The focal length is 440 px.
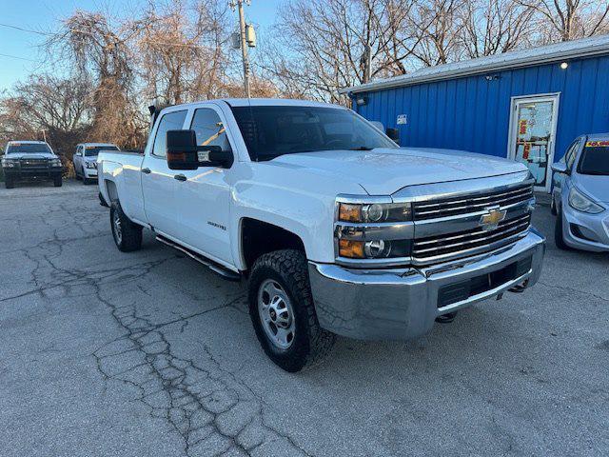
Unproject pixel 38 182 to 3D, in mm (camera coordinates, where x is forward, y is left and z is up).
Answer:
(19375, 11783, 2045)

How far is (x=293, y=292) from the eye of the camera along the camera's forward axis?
9.27 feet

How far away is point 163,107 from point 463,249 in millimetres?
4380

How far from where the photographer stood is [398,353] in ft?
11.1

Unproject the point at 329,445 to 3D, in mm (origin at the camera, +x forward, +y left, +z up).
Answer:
(2396, -138, -1186)

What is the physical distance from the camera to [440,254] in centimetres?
265

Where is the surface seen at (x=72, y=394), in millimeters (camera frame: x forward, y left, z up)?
(2895, 1534, -1099)

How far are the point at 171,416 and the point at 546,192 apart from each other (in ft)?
34.0

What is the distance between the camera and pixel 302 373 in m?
3.10

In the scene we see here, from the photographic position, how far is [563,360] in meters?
3.21

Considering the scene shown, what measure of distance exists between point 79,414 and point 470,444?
90.8 inches

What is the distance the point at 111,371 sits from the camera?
125 inches

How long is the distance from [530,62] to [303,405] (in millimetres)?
9877

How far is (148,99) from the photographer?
23.4 m

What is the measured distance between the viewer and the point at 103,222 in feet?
31.0

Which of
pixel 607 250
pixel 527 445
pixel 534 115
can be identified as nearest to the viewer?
pixel 527 445

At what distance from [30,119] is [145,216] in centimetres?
2819

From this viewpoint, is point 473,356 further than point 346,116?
No

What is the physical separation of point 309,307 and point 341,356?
2.48 ft

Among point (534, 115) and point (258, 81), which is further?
point (258, 81)

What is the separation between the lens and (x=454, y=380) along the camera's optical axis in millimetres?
2998

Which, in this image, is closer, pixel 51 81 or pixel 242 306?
pixel 242 306

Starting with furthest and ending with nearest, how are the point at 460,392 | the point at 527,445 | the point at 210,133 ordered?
1. the point at 210,133
2. the point at 460,392
3. the point at 527,445
